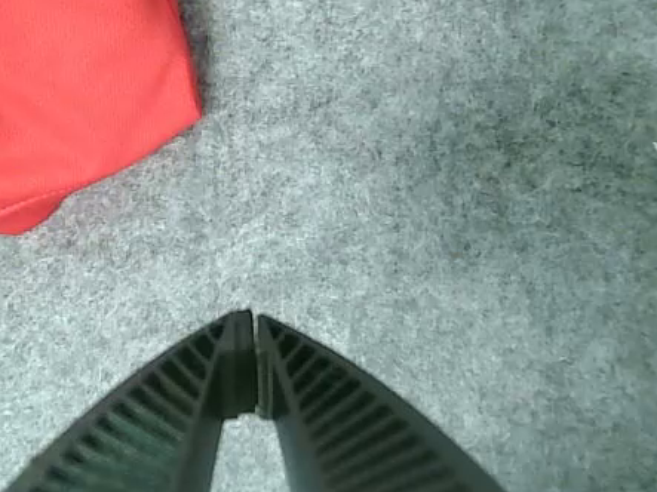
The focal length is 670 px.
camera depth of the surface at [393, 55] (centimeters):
21.4
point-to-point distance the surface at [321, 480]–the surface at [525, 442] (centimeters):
14.4
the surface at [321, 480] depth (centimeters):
8.9
